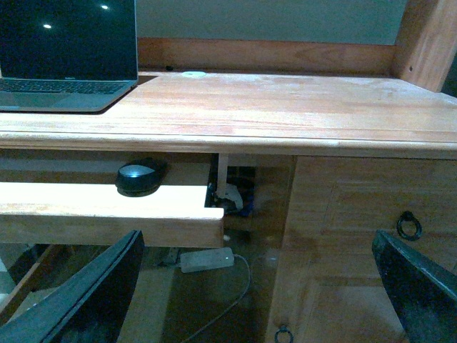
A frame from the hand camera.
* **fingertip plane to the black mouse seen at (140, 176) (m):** 0.21
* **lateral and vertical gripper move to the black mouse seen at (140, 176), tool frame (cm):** 11 left, 10 down
